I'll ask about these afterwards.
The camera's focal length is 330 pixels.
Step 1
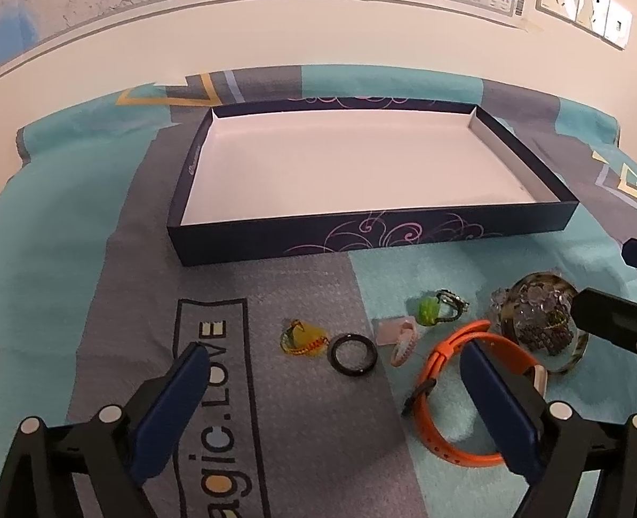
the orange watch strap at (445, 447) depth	0.112 metres
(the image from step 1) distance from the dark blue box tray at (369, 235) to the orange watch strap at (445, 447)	0.124 metres
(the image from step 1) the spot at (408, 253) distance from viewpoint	0.201 metres
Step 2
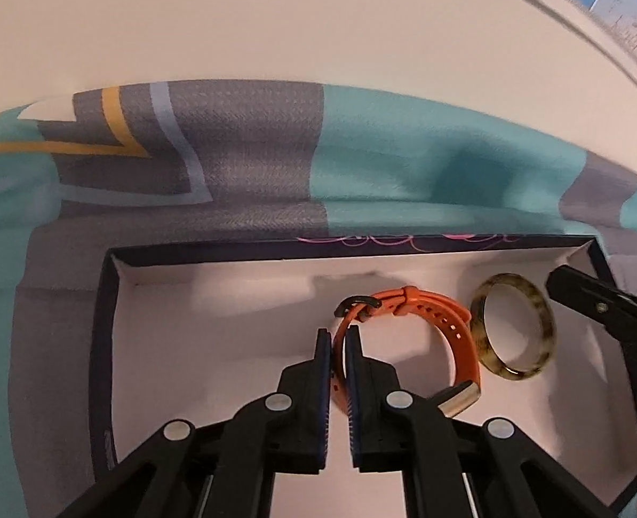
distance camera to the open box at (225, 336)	0.131 metres
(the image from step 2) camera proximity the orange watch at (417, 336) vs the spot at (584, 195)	the orange watch at (417, 336)
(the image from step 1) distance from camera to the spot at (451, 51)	0.352 metres
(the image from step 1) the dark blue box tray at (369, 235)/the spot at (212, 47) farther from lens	the spot at (212, 47)
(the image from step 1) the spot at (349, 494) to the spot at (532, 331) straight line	0.129 metres
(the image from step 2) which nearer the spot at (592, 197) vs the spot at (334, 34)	the spot at (334, 34)
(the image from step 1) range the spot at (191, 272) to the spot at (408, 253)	0.135 metres
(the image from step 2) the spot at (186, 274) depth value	0.131 metres
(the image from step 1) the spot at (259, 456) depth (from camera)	0.120 metres
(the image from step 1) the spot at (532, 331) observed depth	0.153 metres
